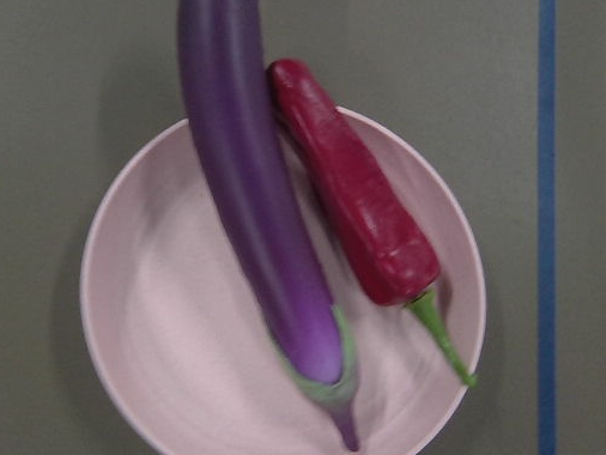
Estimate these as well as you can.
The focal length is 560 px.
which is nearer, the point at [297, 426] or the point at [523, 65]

the point at [297, 426]

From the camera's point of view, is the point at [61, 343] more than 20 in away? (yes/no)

no

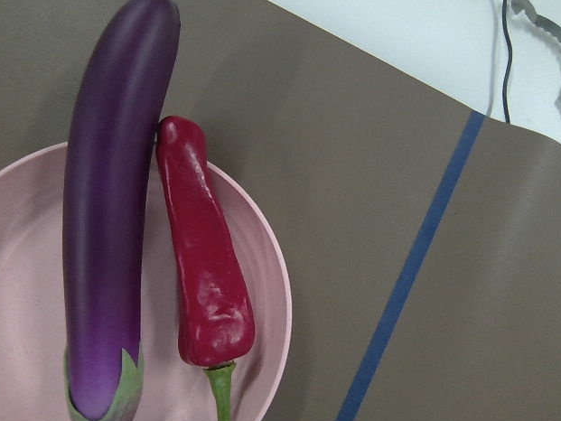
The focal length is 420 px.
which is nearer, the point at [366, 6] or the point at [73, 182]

the point at [73, 182]

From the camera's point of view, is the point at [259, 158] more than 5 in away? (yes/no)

yes

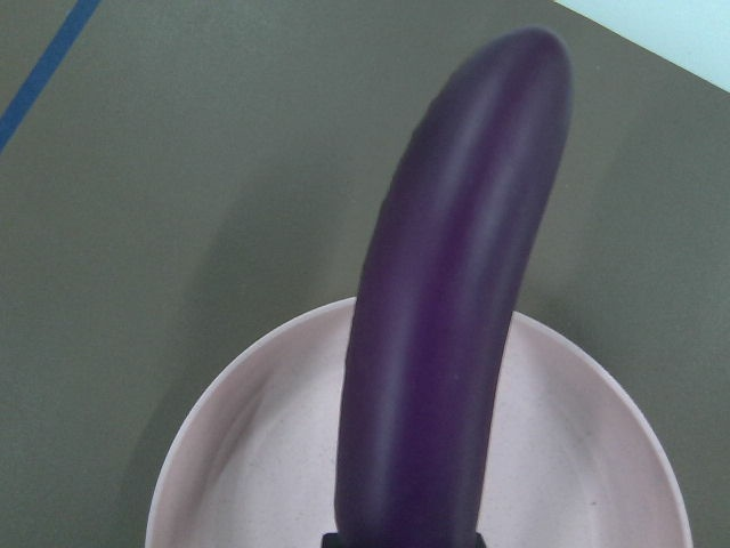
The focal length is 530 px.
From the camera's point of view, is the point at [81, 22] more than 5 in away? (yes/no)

yes

